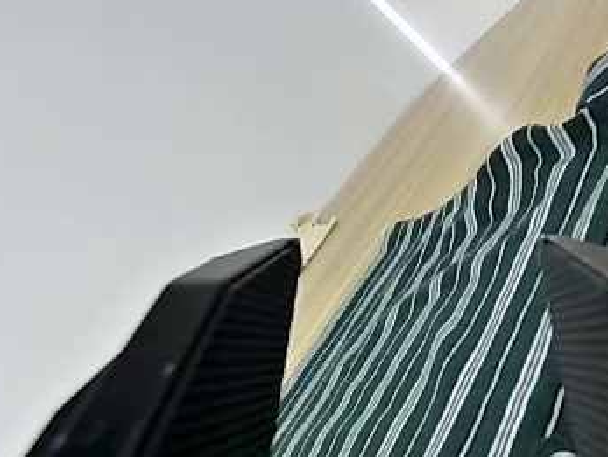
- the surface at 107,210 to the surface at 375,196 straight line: 0.349 m
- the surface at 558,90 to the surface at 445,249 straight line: 0.168 m
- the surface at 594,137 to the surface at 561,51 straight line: 0.213 m
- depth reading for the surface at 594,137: 0.283 m
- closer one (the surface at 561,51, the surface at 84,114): The surface at 561,51
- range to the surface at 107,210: 0.751 m
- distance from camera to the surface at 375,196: 0.688 m
